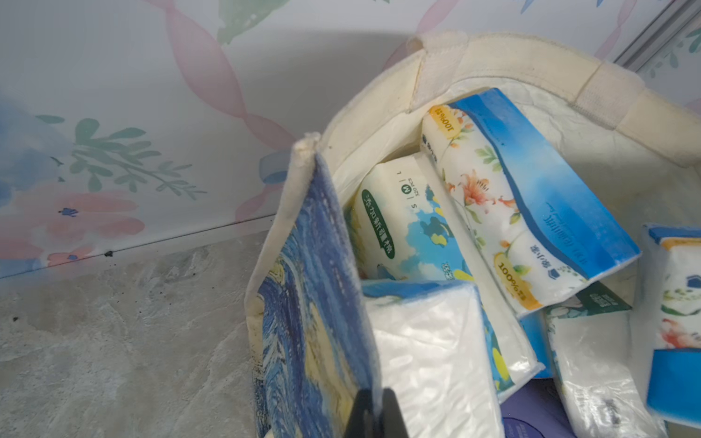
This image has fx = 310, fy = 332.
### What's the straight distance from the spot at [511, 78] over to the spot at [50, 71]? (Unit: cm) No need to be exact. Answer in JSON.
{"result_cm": 31}

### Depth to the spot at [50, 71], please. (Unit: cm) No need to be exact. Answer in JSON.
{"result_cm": 22}

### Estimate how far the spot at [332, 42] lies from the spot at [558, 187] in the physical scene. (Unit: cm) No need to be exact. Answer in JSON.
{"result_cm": 21}

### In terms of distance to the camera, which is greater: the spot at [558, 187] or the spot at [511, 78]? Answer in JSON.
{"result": "spot at [511, 78]"}

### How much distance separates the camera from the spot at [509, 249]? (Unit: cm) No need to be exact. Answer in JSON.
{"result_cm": 17}

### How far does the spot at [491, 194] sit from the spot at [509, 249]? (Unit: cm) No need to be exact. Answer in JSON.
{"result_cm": 3}

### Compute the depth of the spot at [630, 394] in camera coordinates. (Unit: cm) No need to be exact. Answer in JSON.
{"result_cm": 18}

